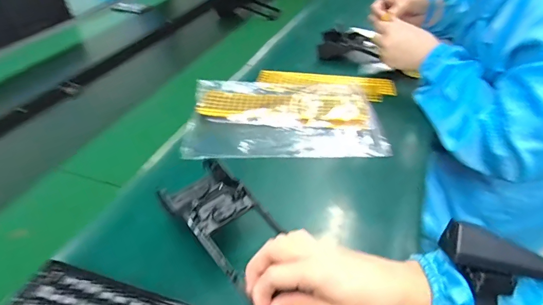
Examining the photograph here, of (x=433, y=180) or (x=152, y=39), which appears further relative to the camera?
(x=152, y=39)

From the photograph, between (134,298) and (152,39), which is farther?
(152,39)

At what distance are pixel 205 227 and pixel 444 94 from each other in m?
0.421

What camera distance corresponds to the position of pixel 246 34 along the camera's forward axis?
0.951 m

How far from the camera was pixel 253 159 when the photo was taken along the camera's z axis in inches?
19.78

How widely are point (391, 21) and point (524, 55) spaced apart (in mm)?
222

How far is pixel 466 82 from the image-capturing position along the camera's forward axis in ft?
1.758

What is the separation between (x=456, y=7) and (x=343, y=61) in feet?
0.849

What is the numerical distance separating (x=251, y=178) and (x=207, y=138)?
0.301ft

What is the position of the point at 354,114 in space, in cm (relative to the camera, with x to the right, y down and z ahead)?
(12.8, -5.8, 54.9)

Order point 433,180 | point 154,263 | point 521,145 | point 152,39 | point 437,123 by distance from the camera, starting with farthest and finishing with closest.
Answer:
point 152,39
point 433,180
point 437,123
point 521,145
point 154,263

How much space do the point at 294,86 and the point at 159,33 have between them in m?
0.535

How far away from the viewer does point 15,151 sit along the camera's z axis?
60.8 cm

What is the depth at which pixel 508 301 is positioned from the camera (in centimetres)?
27.4

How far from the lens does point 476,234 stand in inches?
10.76

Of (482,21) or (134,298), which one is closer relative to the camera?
(134,298)

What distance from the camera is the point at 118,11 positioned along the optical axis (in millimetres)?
1119

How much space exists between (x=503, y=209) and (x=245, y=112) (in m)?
0.483

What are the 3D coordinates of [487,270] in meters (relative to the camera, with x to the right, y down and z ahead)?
(0.163, 0.089, 0.269)

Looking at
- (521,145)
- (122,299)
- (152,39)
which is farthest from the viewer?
(152,39)

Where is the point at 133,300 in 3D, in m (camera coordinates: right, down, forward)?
(-0.122, 0.131, 0.315)

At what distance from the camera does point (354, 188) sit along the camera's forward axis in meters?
0.575

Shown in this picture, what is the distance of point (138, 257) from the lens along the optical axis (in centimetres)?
38.6
